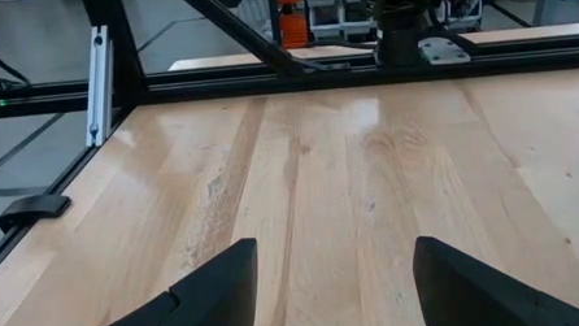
Which is more close to camera, the point at (131,107) or the point at (309,272)?
[A] the point at (309,272)
[B] the point at (131,107)
-> A
Quick sanity check: the point at (188,186) more than 500 millimeters out from the camera?
[A] Yes
[B] No
-> B
From where this photo was taken, how far away is the point at (323,9)?
[A] 1073 millimeters
[B] 8729 millimeters
[C] 2159 millimeters
[D] 4341 millimeters
-> C
Is the distance from the camera to the point at (334,148) smaller than the distance from the camera to the point at (46,87)?
[A] Yes
[B] No
-> A
Find the distance between the point at (283,157) and the camera.
[A] 697 millimeters
[B] 421 millimeters
[C] 254 millimeters
-> B
Based on this photo, what's the distance between the point at (283,157) and the point at (46,87)?
[A] 204 millimeters
[B] 863 millimeters
[C] 420 millimeters
-> C
Q: distance between the point at (334,148) and the point at (323,9)?
[A] 7521 millimeters
[B] 1892 millimeters
[C] 4748 millimeters
[D] 2998 millimeters
-> B
